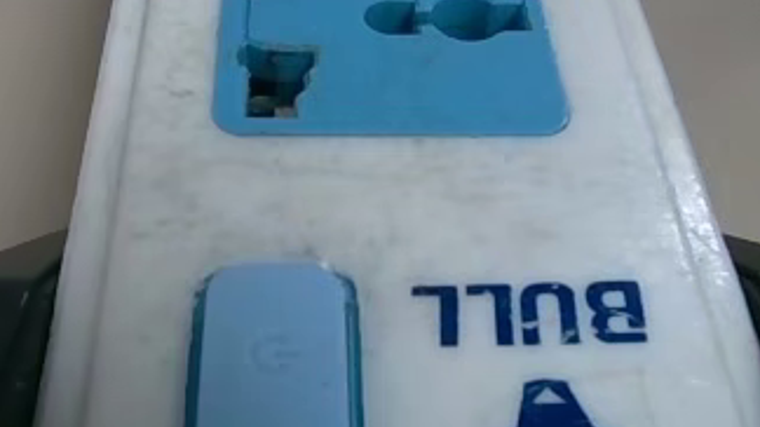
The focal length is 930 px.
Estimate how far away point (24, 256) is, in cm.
8.3
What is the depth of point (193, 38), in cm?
9.0
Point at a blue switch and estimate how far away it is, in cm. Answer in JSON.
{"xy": [270, 388], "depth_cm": 6.6}
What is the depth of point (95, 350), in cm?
7.0
